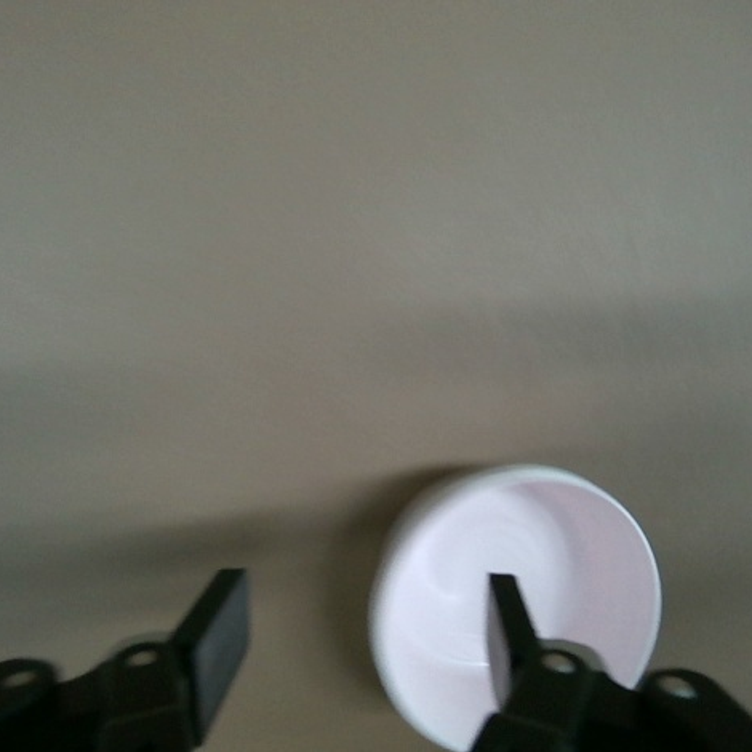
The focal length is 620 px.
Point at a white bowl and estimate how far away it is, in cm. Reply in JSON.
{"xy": [536, 524], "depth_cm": 26.8}
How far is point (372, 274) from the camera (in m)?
0.262
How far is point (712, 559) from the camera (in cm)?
31.0
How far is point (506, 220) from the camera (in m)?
0.270
